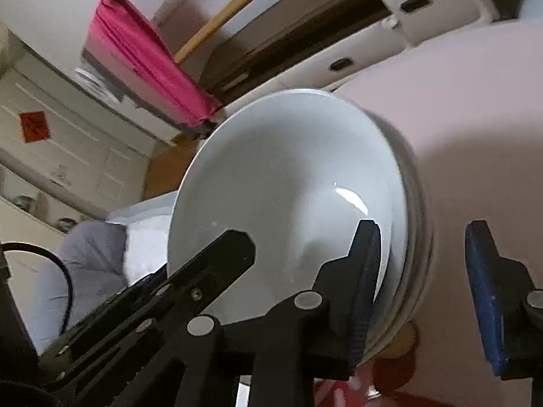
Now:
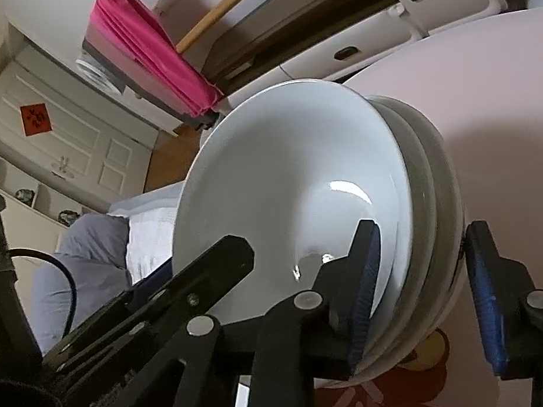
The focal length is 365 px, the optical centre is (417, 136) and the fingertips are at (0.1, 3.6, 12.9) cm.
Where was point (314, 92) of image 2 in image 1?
[311, 100]
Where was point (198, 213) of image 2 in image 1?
[193, 218]
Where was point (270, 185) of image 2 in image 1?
[267, 189]
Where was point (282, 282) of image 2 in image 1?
[278, 285]
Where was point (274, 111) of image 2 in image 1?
[271, 118]
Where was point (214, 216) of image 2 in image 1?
[210, 220]
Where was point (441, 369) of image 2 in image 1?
[410, 358]
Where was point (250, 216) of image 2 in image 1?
[247, 219]
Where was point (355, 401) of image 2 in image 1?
[335, 388]
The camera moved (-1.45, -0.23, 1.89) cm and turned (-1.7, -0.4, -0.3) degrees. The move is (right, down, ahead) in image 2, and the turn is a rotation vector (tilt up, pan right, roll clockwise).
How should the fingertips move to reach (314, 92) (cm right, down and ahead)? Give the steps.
Same point in image 1: (311, 100)
Lens distortion: too large to triangulate
Depth by eye ≈ 14.4 cm
Right of the camera ≈ -4.2 cm
Down from the camera ≈ -1.8 cm
From the fingertips = (right, down, depth) − fingertips = (-4.2, -1.8, 14.4) − (0.1, 3.6, 12.9) = (-4.3, -5.4, 1.5) cm
Is that point where the fingertips would close? no
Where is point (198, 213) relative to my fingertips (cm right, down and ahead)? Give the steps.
Same point in image 1: (193, 218)
Lens distortion: too large to triangulate
Depth by eye ≈ 15.0 cm
Right of the camera ≈ -10.6 cm
Down from the camera ≈ 3.7 cm
From the fingertips = (right, down, depth) − fingertips = (-10.6, 3.7, 15.0) − (0.1, 3.6, 12.9) = (-10.7, 0.1, 2.1) cm
Is that point where the fingertips would close? no
